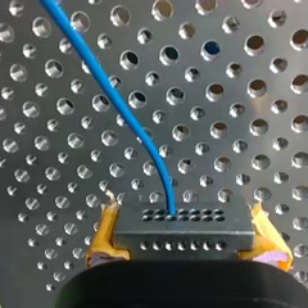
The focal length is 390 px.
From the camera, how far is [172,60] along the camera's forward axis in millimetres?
189

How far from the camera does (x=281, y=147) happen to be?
19.7 cm

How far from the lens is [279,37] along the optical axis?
0.566 feet

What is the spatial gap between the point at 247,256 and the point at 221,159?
10.5 centimetres

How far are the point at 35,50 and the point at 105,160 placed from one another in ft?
0.222

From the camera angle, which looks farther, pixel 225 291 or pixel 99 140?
pixel 99 140

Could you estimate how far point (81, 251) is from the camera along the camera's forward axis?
0.851 feet

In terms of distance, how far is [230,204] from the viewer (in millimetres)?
123

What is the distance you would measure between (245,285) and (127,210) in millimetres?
56

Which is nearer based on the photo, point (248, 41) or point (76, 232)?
point (248, 41)

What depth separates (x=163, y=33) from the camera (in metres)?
0.183

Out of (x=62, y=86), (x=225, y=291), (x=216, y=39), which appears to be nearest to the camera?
(x=225, y=291)

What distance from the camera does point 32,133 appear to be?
22.2 cm

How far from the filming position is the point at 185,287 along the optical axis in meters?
0.075

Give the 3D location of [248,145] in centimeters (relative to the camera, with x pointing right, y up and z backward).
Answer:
(4.9, 0.4, -19.9)

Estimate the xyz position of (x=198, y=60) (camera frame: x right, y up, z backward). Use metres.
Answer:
(0.021, 0.044, -0.185)

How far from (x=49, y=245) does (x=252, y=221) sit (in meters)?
0.177
